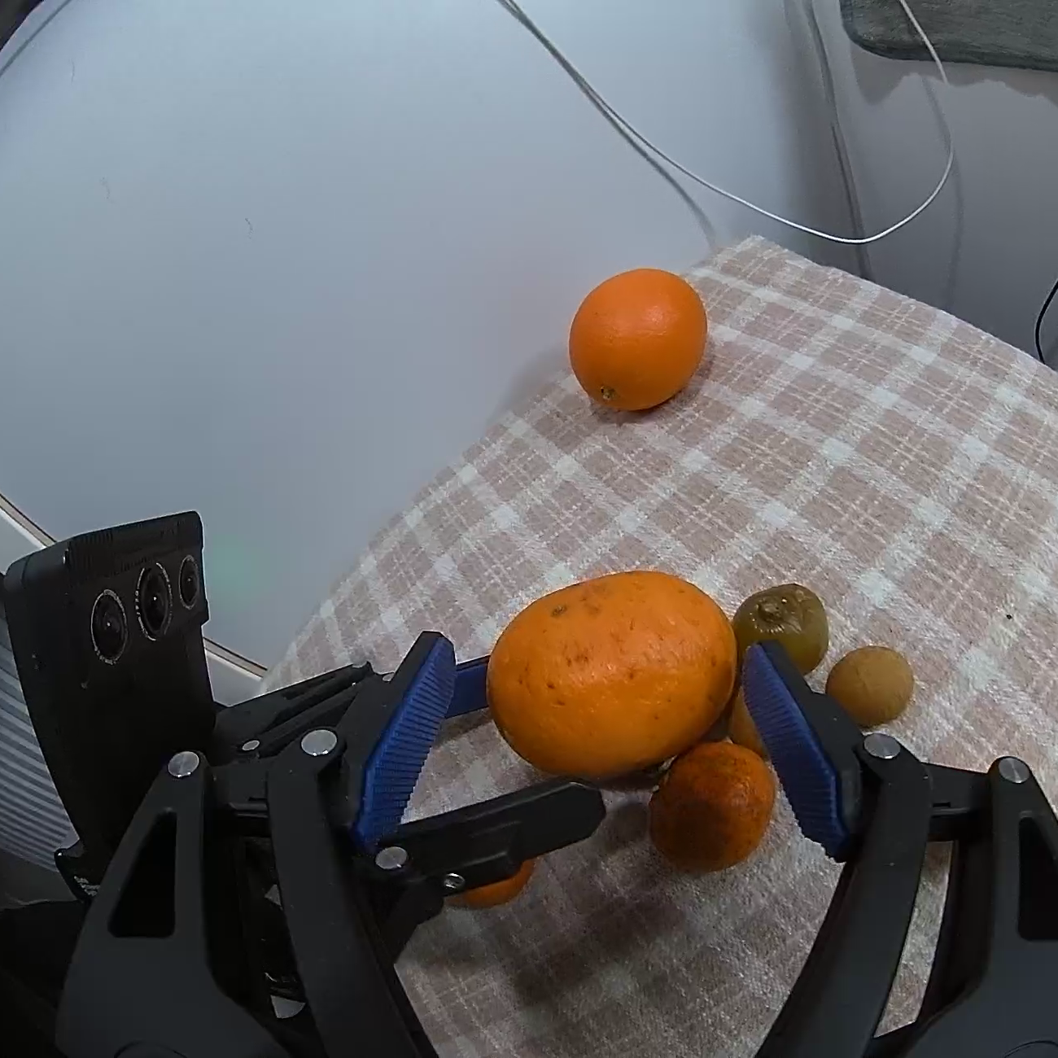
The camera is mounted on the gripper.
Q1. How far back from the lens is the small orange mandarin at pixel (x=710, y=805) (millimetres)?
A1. Roughly 111 millimetres.

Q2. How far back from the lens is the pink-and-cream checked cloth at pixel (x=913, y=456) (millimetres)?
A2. Roughly 173 millimetres.

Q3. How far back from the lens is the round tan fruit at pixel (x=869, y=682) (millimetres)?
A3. Roughly 124 millimetres.

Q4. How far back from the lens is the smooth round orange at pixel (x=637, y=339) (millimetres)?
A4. Roughly 213 millimetres.

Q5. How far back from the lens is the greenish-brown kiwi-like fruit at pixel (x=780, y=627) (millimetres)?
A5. Roughly 139 millimetres.

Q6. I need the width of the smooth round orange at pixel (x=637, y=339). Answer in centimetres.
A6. Roughly 6.7 centimetres.

